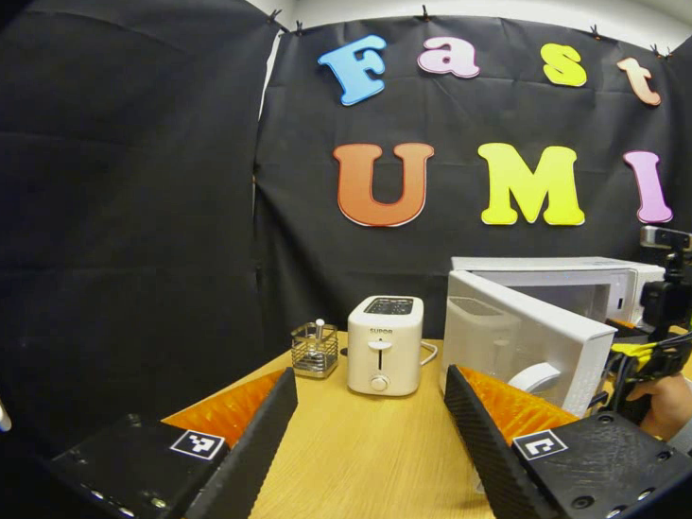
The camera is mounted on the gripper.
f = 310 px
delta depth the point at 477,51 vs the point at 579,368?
About 0.653 m
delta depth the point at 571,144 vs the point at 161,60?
About 0.119 m
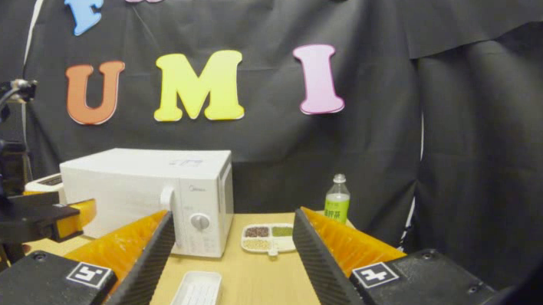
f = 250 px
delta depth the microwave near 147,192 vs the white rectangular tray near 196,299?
About 0.127 m
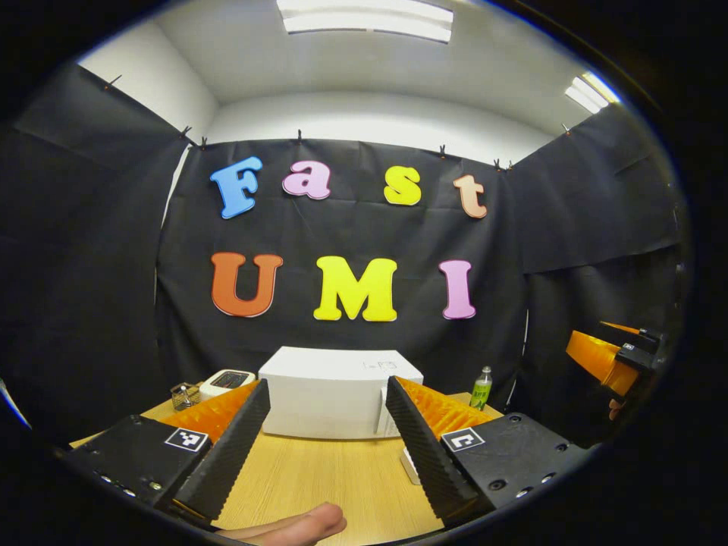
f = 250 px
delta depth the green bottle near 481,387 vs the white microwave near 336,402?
About 0.140 m
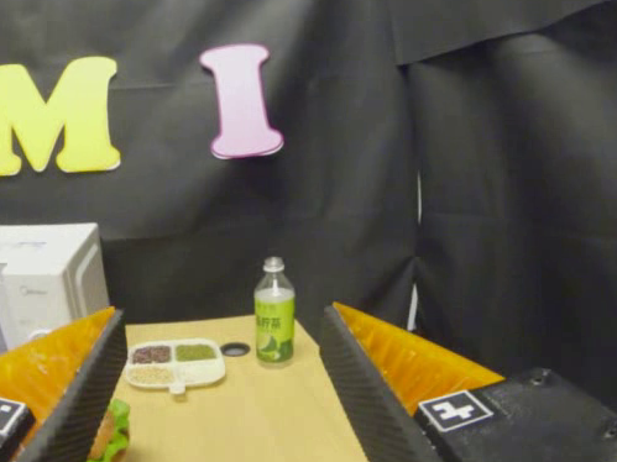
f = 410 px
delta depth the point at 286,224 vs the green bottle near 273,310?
About 0.368 m
